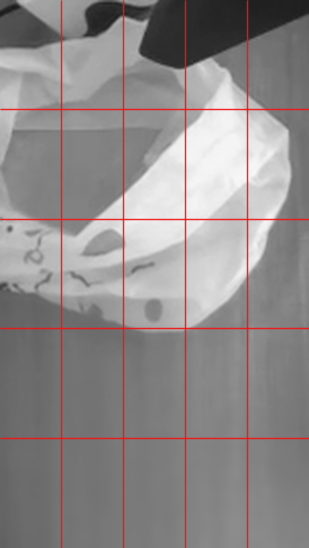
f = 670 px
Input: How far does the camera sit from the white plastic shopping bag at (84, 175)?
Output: 55.3 cm
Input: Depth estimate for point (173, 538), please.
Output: 45.0 cm
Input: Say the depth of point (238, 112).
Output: 39.7 cm
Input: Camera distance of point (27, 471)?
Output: 54.6 cm
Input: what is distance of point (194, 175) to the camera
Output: 39.5 cm
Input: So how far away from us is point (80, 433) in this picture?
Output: 51.7 cm
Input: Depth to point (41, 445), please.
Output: 54.1 cm
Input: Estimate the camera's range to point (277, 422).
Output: 41.7 cm
